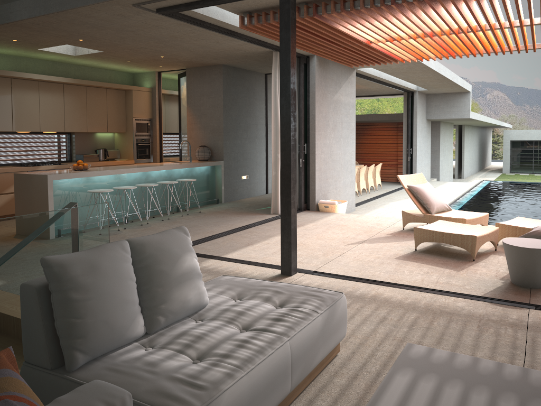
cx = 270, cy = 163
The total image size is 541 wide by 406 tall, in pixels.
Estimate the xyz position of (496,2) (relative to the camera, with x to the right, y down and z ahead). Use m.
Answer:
(2.46, -1.75, 5.09)

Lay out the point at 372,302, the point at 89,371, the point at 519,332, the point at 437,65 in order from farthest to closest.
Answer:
the point at 437,65, the point at 372,302, the point at 519,332, the point at 89,371

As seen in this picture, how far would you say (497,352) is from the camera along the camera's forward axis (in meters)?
3.02

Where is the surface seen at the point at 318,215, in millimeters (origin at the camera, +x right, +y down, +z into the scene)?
(868, 937, 8474)

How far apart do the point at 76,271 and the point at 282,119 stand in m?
2.91

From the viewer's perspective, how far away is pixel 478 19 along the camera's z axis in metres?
5.59

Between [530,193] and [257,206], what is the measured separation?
30.6 ft

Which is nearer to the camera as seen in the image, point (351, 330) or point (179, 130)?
point (351, 330)

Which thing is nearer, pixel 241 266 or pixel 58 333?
pixel 58 333

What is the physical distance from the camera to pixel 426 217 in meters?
6.80

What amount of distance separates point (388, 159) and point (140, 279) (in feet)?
64.3

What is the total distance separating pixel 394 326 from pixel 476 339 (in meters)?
0.55

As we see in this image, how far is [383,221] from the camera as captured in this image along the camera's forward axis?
7842 mm

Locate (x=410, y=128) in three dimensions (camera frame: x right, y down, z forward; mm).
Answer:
(4781, -1217, 15974)

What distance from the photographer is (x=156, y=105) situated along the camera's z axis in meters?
10.9

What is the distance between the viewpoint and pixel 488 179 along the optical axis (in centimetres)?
2537

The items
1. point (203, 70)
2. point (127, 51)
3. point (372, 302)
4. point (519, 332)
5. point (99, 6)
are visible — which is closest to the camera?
point (519, 332)

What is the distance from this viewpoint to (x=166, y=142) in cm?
1251

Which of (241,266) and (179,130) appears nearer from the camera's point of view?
(241,266)

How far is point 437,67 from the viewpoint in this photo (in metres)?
11.2

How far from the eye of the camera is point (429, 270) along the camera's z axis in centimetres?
495

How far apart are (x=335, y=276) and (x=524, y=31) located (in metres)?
4.44

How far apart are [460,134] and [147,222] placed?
76.2 feet
